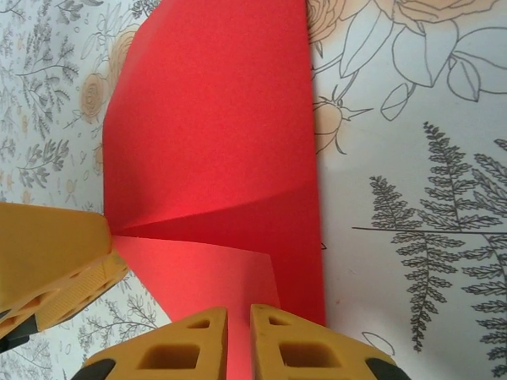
### In 3D, how far are the fingertips from the sheet located at x=220, y=126 (inches)? Number only.
2.8

